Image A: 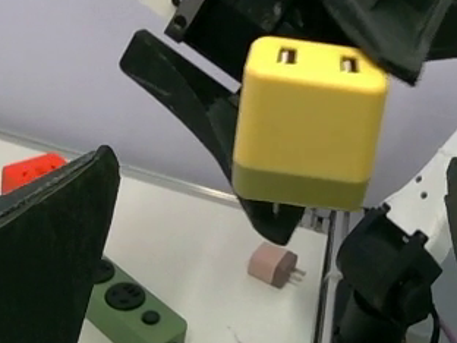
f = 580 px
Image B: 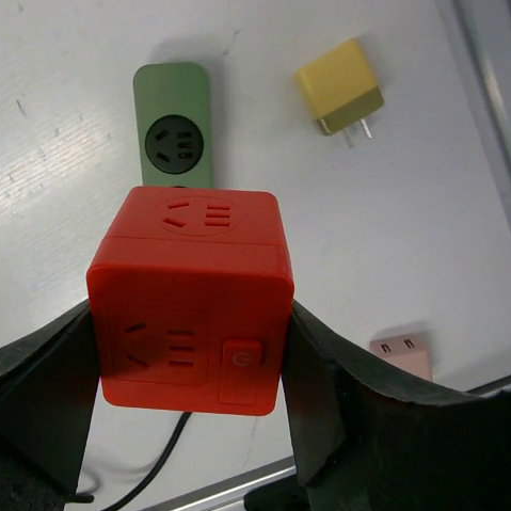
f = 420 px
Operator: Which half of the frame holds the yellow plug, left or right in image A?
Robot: right
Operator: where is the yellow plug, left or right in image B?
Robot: right
